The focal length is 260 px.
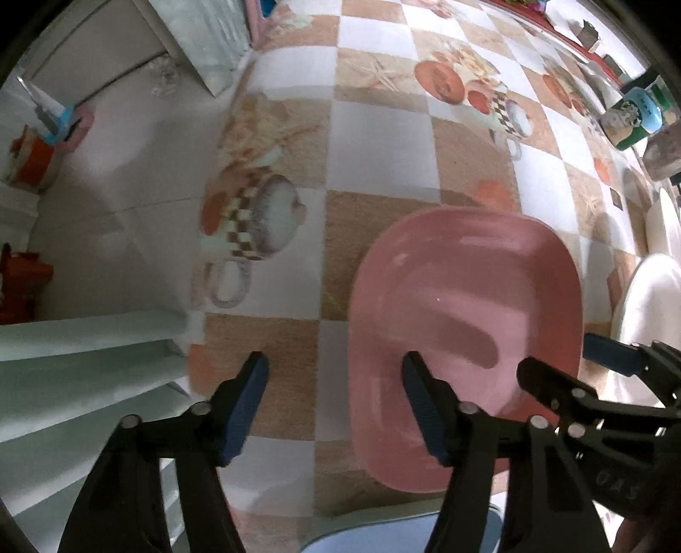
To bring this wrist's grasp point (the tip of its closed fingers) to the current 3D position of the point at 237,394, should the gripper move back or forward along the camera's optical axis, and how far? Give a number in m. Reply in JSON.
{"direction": "back", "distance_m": 0.044}

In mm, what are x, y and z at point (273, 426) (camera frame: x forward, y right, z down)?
(120, -31, 71)

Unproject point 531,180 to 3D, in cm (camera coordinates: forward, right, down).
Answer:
(12.9, 13.4, -7.4)

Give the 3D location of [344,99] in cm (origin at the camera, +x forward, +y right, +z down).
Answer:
(13.0, 0.6, -11.6)

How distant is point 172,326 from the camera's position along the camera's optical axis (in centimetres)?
59.7

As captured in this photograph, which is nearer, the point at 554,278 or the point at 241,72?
the point at 554,278

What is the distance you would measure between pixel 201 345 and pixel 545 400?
0.581ft

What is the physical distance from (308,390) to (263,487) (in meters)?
0.073

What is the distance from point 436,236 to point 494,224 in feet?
0.104

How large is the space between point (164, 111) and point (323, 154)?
45.71 inches

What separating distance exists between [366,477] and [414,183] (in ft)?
0.548

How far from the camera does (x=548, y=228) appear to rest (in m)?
0.102

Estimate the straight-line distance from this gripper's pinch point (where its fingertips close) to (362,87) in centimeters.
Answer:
16.5

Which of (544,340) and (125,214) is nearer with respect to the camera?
(544,340)

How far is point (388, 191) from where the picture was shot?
128 mm

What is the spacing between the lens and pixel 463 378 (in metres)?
0.124

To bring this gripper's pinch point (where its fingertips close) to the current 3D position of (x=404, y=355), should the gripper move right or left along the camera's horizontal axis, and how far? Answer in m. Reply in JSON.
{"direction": "right", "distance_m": 0.033}

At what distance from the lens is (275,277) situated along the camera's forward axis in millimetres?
123

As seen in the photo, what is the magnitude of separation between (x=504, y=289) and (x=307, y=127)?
143 millimetres

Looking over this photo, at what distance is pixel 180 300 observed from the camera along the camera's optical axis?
0.689m

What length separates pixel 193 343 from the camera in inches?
4.96

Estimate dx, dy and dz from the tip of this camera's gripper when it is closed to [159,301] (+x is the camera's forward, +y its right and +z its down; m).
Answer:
(0.560, -0.545, 0.003)

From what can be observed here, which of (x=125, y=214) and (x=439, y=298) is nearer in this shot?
(x=439, y=298)

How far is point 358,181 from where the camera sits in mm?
127

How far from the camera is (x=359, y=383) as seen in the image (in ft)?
0.346
